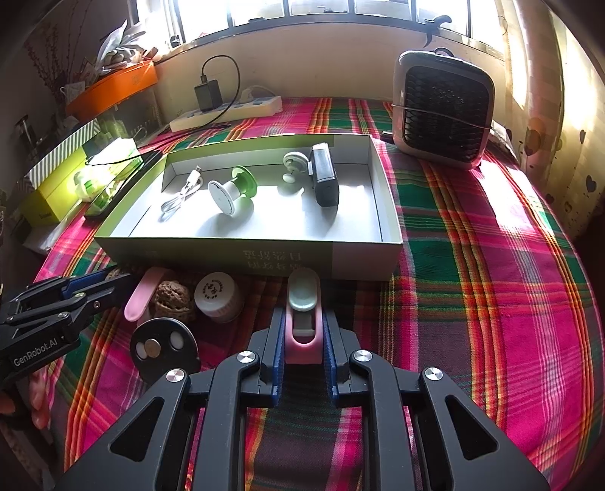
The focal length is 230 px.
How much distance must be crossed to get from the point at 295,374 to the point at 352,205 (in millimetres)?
137

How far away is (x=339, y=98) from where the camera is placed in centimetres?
43.8

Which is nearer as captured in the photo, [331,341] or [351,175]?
[331,341]

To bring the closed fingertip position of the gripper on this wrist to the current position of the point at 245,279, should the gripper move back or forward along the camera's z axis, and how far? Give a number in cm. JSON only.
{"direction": "forward", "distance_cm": 2.3}

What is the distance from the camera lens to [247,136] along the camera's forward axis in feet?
1.044

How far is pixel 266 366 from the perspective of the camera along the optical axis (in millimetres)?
74

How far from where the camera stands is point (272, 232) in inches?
6.94

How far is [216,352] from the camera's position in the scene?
0.399ft

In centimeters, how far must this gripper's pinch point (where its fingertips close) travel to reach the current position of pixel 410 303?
6.6

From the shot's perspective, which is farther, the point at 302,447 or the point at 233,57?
the point at 233,57

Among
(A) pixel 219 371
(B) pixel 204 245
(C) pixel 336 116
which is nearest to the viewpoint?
(A) pixel 219 371

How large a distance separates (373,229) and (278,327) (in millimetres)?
107

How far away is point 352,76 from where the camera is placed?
40.2 cm

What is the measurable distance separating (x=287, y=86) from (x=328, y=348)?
0.562 meters

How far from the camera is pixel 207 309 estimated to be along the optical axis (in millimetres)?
120

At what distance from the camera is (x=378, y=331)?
0.122 metres

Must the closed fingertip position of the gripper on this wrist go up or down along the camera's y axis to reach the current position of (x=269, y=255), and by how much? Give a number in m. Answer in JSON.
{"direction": "up", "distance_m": 0.035}

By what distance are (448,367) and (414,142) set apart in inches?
9.00

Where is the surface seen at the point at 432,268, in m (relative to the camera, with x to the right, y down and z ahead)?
(0.091, 0.011, 0.143)

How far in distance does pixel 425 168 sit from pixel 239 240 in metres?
0.218

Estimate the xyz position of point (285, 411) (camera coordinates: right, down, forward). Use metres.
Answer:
(-0.008, 0.080, 0.099)

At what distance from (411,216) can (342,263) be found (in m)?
0.091

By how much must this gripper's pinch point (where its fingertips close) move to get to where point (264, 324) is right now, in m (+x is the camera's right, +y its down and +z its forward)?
(-0.022, 0.006, 0.002)

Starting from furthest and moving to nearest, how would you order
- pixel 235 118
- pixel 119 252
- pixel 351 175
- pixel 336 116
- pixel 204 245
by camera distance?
pixel 235 118, pixel 336 116, pixel 351 175, pixel 119 252, pixel 204 245

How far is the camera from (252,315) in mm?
136

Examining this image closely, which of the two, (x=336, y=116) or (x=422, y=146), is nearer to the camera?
(x=422, y=146)

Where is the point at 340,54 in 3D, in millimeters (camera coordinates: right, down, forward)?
(87, -435, 365)
